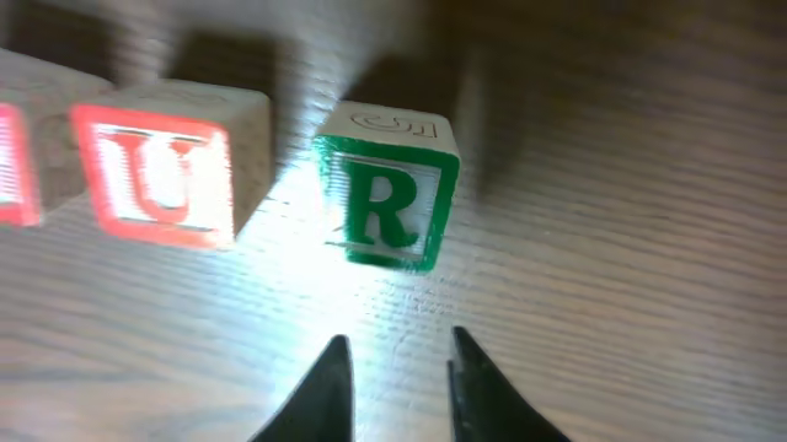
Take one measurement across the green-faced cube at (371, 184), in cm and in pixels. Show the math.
Real size ≈ 2.6 cm
Endpoints: (321, 176), (452, 197)
Apparent size = √((452 - 321)² + (197 - 176)²) = 133 px
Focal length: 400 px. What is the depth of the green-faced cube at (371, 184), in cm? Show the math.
Distance = focal length · real size / apparent size = 400 · 2.6 / 133 = 7.8 cm
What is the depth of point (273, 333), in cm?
14.4
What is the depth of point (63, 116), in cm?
8.9
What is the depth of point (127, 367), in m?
0.16
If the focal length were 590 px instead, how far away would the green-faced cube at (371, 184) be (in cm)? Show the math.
Distance = focal length · real size / apparent size = 590 · 2.6 / 133 = 11.5 cm
